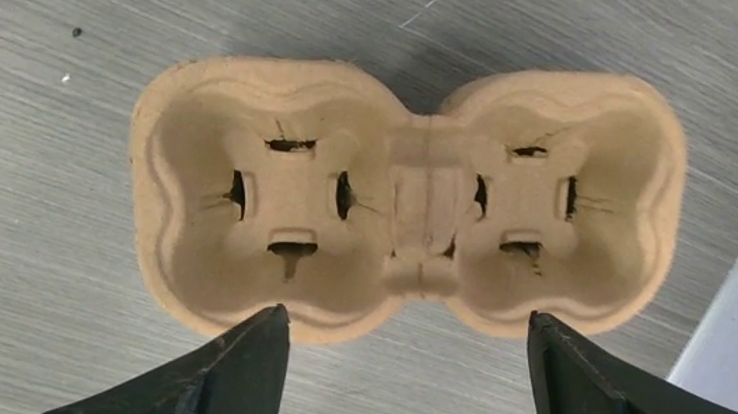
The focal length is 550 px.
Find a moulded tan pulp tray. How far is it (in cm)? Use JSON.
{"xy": [291, 188], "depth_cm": 24.0}
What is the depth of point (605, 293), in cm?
24.0
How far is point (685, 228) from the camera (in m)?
0.323
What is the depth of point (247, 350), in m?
0.112
